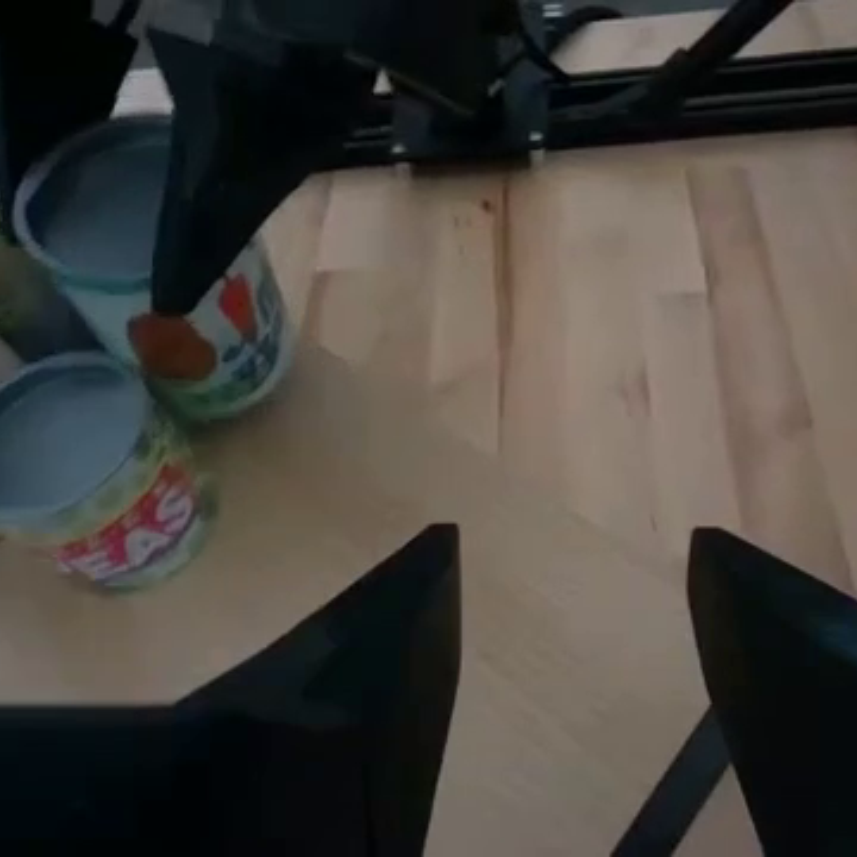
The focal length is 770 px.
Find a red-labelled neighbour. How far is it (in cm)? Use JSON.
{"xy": [89, 472], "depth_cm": 22.8}
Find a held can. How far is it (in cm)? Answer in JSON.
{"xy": [177, 348], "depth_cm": 23.7}
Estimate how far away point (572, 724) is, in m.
0.23
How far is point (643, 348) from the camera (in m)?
0.49
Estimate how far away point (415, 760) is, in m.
0.08
